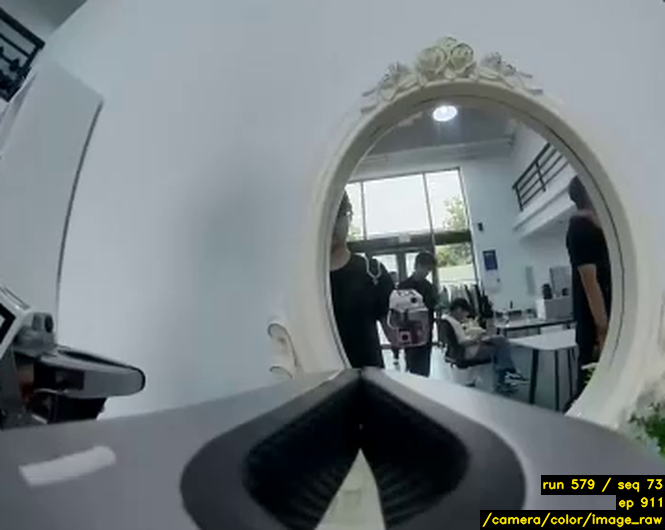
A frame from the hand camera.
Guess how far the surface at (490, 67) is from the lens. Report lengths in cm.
34.4 centimeters.
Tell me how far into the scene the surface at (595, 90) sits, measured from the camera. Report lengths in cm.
33.0 centimeters.
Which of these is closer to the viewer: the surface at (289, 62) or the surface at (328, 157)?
The surface at (328, 157).
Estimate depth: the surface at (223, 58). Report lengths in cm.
59.8 centimeters.
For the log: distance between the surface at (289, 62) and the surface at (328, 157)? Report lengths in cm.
32.1 centimeters.
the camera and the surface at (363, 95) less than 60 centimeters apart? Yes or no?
Yes.
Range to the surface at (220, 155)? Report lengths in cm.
54.4 centimeters.
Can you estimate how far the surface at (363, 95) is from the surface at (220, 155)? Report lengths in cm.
32.0 centimeters.
